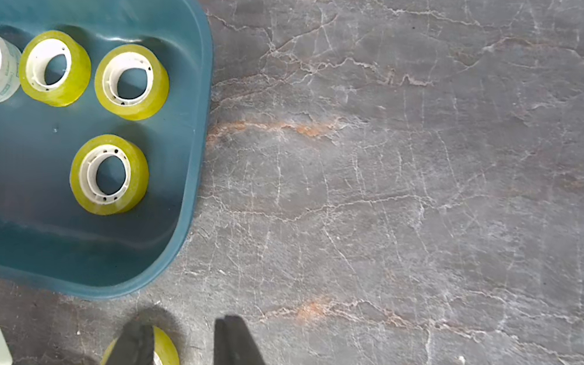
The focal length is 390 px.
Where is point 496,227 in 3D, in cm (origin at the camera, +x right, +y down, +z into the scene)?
(10.6, 2.1, 25.9)

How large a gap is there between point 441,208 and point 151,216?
0.565 feet

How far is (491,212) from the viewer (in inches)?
10.20

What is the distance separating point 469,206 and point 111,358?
22.5 centimetres

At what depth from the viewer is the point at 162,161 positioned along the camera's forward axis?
0.25 meters

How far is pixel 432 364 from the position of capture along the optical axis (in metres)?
0.25

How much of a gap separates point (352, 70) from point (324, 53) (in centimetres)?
1.9

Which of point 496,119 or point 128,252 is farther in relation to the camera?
point 496,119

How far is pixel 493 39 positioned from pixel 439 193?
9.1cm

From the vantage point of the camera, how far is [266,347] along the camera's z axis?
0.25 meters

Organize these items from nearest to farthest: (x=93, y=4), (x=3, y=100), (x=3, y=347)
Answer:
(x=3, y=347) → (x=93, y=4) → (x=3, y=100)

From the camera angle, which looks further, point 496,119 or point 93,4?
point 496,119

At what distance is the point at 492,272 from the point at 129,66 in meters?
0.24

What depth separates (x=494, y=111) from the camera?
0.860ft

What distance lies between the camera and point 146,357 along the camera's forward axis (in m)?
0.08

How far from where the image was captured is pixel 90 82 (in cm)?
25.0

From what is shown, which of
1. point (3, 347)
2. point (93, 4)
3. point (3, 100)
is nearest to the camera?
point (3, 347)

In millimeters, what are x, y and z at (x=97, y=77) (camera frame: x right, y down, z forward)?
(-129, -65, 234)

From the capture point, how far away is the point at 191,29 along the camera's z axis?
19.7cm

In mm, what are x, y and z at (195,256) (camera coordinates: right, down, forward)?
(-63, 44, 251)

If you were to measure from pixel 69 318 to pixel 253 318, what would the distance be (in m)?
0.12

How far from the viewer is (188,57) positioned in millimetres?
251

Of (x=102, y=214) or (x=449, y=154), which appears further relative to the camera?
(x=449, y=154)
